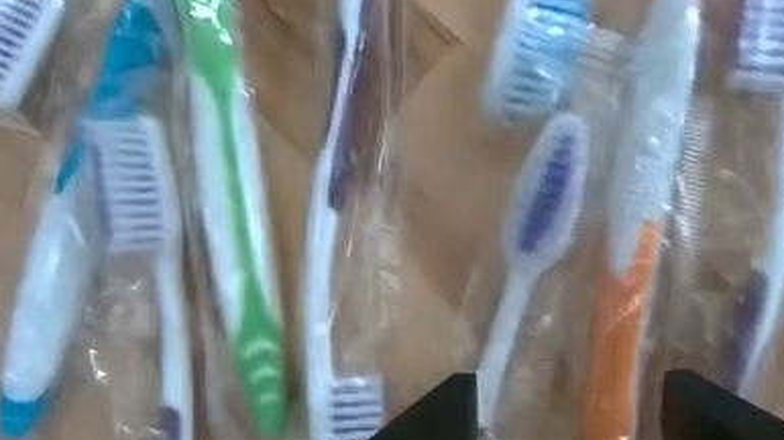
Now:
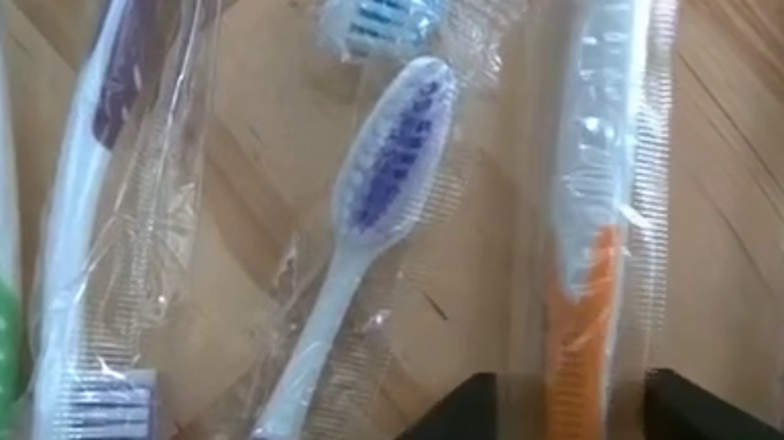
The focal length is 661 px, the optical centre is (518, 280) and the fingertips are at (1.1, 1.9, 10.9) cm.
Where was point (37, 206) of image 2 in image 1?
[292, 261]
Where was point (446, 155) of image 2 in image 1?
[586, 189]
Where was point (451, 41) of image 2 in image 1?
[579, 100]
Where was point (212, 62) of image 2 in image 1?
[402, 138]
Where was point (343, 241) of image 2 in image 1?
[513, 265]
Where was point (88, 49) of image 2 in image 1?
[321, 143]
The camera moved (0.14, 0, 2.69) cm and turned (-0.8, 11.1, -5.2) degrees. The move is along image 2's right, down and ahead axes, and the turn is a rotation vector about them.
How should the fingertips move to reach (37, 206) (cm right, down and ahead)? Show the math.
Same point in image 1: (292, 261)
Lens distortion: small
With the camera's turn undone = (292, 261) rotated by (0.8, -11.1, 5.2) degrees = (140, 221)
Disparity in x = 140 - 37 = 103 px
Pixels from centre = 140 - 518 = -378 px
Depth = (focal length * move right - pixels from centre * move ahead) / disparity = (661 * 0.14 - (-378) * 2.69) / 103 = (92.54 - (-1016.82)) / 103 = 1109.36 / 103 = 10.8 cm
Right of the camera = (x - centre x) * depth / focal length = (37 - 518) * 10.8 / 661 = -7.9 cm
Down from the camera = (y - centre y) * depth / focal length = (206 - 280) * 10.8 / 661 = -1.2 cm
From the fingertips = (right, down, depth) - fingertips = (-7.9, -1.2, 10.8) - (1.1, 1.9, 10.9) = (-9.0, -3.1, -0.1) cm
Between the fingers? no
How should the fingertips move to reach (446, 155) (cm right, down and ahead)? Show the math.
Same point in image 1: (586, 189)
Lens distortion: small
With the camera's turn undone = (586, 189) rotated by (0.8, -11.1, 5.2) degrees = (466, 181)
Disparity in y = 181 - 155 = 26 px
Pixels from centre = 181 - 280 = -99 px
Depth = (focal length * move down - pixels from centre * move ahead) / disparity = (661 * 0 - (-99) * 2.69) / 26 = (0 - (-266.31)) / 26 = 266.31 / 26 = 10.2 cm
Right of the camera = (x - centre x) * depth / focal length = (446 - 518) * 10.2 / 661 = -1.1 cm
Down from the camera = (y - centre y) * depth / focal length = (155 - 280) * 10.2 / 661 = -1.9 cm
From the fingertips = (right, down, depth) - fingertips = (-1.1, -1.9, 10.2) - (1.1, 1.9, 10.9) = (-2.2, -3.8, -0.7) cm
Between the fingers? no
